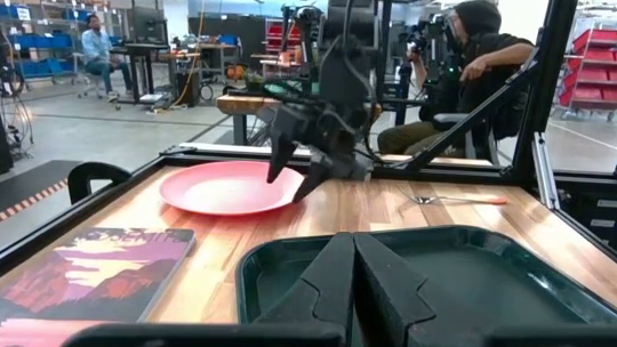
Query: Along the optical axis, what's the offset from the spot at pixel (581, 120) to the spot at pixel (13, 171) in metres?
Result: About -2.05 m
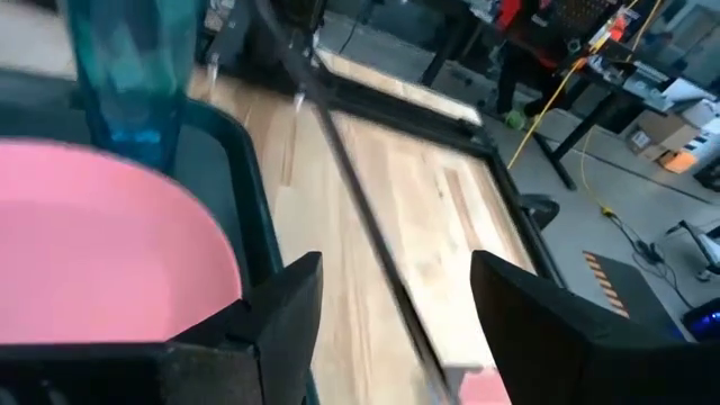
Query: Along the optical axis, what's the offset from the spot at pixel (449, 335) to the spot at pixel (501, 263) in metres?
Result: About -0.23 m
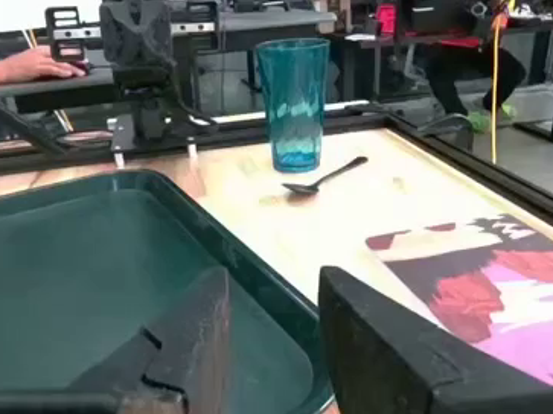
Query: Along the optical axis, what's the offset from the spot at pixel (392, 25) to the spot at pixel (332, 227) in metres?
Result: About -1.91 m
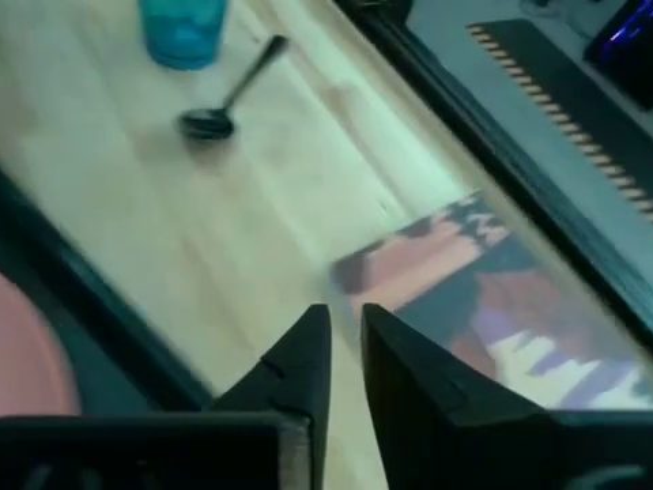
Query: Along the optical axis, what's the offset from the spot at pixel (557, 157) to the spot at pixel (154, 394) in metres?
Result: About -1.67 m
